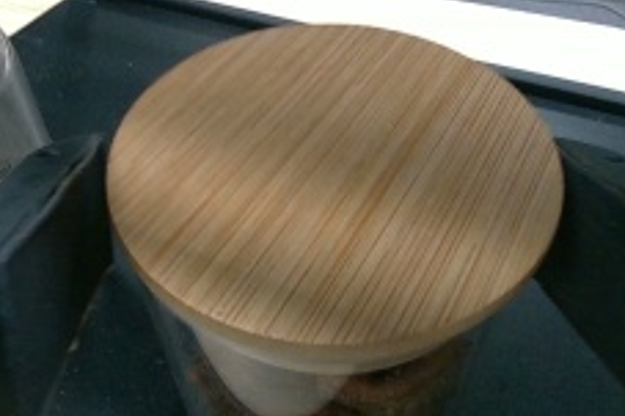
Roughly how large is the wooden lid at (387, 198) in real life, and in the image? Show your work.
Physical span ~ 5.2 cm
Endpoints: (111, 198), (560, 198)
Apparent span = 560 - 111 = 449 px
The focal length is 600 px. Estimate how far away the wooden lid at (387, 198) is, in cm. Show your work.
Distance from the camera = focal length * physical span / apparent span = 600 * 5.2 / 449 = 6.9 cm
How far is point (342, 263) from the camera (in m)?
0.063
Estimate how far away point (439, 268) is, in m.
0.061
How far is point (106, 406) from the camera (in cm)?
15.3
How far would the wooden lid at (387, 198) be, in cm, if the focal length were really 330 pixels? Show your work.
Distance from the camera = focal length * physical span / apparent span = 330 * 5.2 / 449 = 3.8 cm
